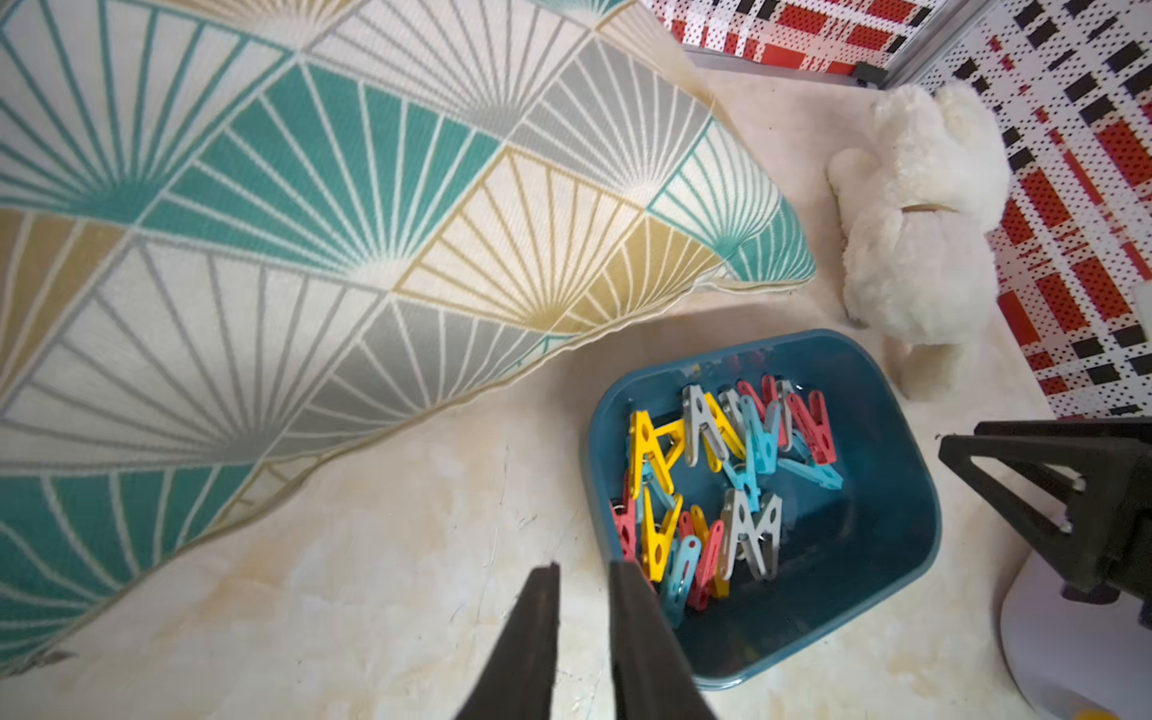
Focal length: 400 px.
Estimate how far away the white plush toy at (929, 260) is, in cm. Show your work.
Actual size ≈ 27.4 cm
Edges: (907, 86), (947, 391)
Apparent size = √((947 - 907)² + (391 - 86)²) = 308 px
Depth = focal length × actual size / apparent size = 400 × 27.4 / 308 = 35.6 cm
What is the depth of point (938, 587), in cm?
33.9
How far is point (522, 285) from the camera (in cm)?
17.9
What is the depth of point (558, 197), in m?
0.180
